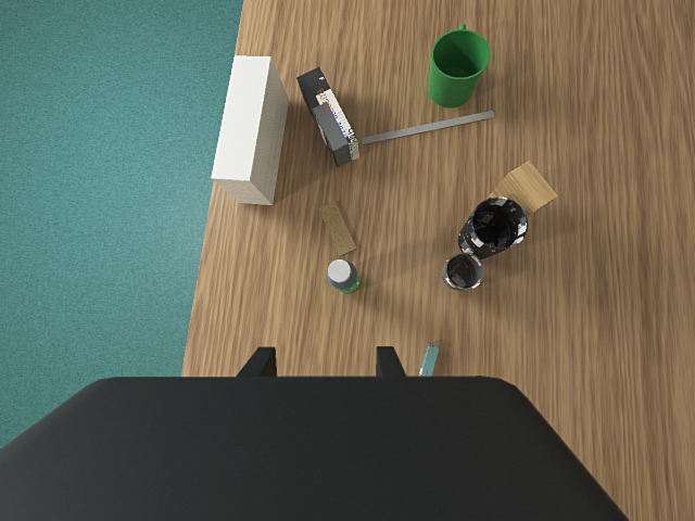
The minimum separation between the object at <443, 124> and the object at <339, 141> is 0.6 inches.
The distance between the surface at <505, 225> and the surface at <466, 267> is 3.4 inches.
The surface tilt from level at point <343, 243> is 0 degrees.
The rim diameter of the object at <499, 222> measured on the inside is 2.7 inches.
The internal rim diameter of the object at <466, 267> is 2.0 inches.
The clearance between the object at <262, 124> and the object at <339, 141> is 1.1 inches.
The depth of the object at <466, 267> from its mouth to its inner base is 2.2 inches.
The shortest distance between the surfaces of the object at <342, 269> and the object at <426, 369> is 5.6 inches.
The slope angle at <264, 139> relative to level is 90 degrees.
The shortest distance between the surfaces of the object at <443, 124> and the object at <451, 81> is 0.9 inches.
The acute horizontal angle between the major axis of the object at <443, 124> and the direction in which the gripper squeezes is 9 degrees.
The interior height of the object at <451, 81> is 2.8 inches.
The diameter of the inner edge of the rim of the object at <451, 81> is 3.4 inches.
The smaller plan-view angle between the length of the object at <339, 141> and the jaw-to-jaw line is 66 degrees.
